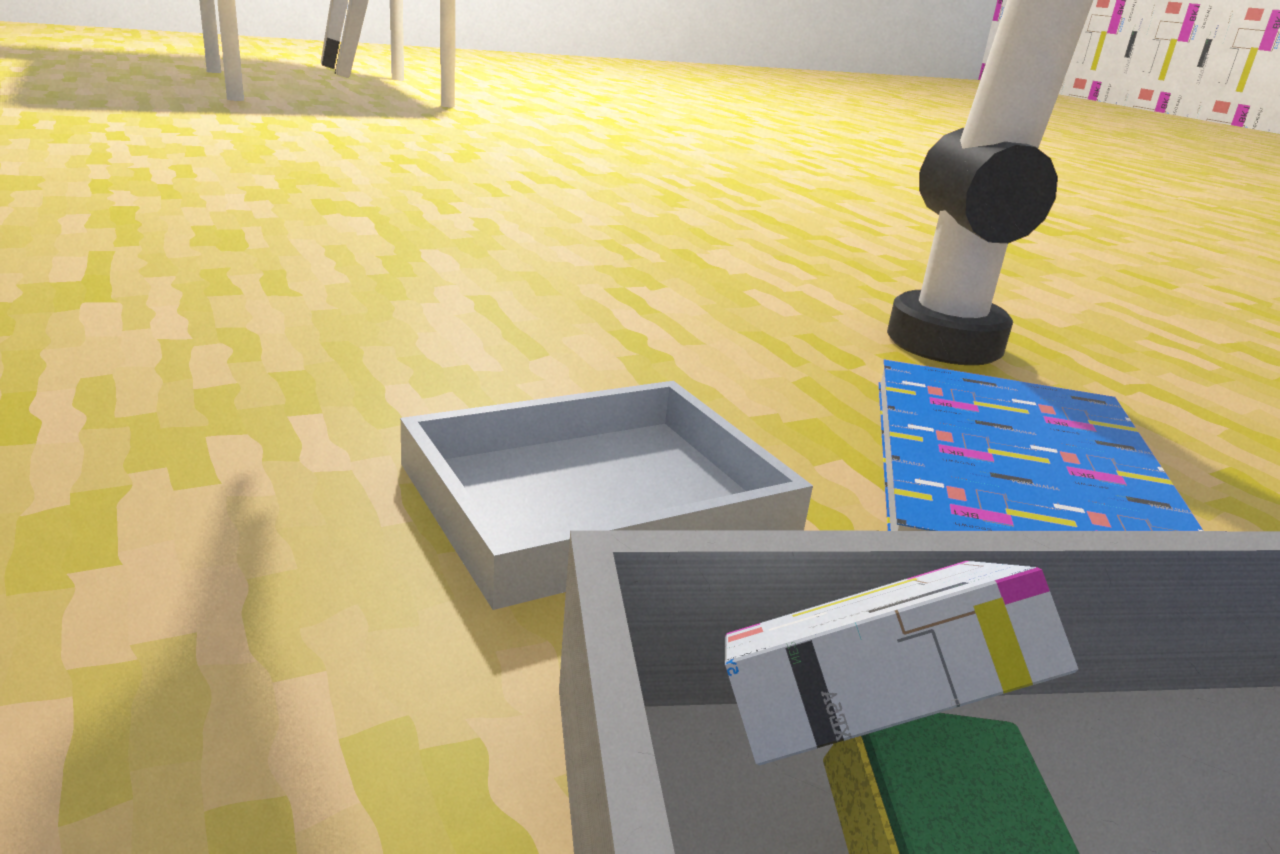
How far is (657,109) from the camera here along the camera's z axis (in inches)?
80.19

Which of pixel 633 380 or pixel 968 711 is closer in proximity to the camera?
pixel 968 711

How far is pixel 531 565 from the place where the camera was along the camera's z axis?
0.405 m

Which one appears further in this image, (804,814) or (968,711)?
(968,711)

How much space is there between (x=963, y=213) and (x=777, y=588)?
1.507 ft

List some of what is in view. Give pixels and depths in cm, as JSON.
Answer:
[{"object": "tray", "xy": [588, 479], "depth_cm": 51.2}]

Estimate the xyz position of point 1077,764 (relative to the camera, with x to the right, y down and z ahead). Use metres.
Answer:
(0.167, 0.129, 0.350)

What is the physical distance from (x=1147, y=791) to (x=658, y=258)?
698 millimetres

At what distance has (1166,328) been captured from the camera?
2.922 feet

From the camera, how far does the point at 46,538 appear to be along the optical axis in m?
0.421

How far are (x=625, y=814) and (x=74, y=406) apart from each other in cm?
46.8

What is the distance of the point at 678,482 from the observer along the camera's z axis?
1.700 feet

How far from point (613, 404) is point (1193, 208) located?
1.395 meters

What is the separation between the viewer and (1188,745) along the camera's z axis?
36.5 cm

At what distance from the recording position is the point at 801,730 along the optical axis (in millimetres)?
238

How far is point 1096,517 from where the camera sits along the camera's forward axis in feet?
1.619

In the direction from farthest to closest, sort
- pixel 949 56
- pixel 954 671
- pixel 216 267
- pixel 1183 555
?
pixel 949 56 > pixel 216 267 > pixel 1183 555 > pixel 954 671

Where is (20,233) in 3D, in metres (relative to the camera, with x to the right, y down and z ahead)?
(-0.554, -0.173, 0.820)
